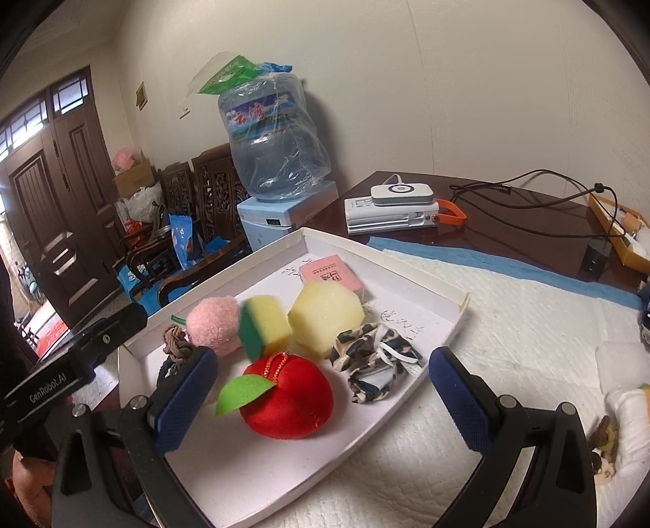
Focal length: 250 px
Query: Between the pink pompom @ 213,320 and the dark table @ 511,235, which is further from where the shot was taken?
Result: dark table
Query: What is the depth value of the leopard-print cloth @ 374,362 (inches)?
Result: 6.8
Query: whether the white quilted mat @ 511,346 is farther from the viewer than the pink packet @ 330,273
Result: No.
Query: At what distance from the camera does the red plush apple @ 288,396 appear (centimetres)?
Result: 14.4
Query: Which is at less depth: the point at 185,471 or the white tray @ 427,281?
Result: point at 185,471
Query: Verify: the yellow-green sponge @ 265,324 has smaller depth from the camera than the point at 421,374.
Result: No.
